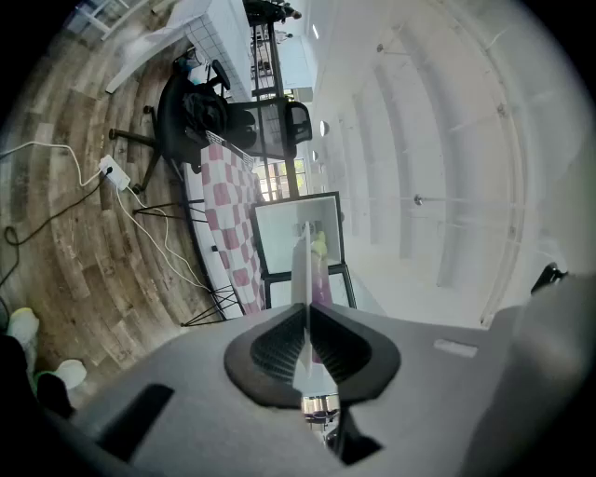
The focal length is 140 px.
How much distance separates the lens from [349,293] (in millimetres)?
715

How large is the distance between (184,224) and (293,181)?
1.079m

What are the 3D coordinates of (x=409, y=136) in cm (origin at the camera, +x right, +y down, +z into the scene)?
(249.7, -232.2, 231.8)

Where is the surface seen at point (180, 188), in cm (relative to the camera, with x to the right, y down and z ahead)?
(-107.1, -43.7, 99.1)

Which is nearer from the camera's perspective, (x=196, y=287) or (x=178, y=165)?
(x=178, y=165)

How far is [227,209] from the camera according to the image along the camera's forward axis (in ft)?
1.744

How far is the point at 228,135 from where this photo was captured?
2.657ft

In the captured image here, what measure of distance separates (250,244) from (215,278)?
96.3 cm

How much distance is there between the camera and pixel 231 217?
1.803 feet

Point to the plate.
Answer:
(303,279)

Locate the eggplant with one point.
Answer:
(322,285)

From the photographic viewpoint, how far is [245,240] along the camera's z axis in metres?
0.665

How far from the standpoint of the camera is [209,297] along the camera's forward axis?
127.9 cm

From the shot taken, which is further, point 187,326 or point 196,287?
point 196,287

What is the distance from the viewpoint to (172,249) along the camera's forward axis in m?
0.934

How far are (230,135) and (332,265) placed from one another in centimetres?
113.2

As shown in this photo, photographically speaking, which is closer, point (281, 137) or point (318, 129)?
point (281, 137)

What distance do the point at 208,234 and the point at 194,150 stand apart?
865mm

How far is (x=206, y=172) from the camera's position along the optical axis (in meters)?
0.480
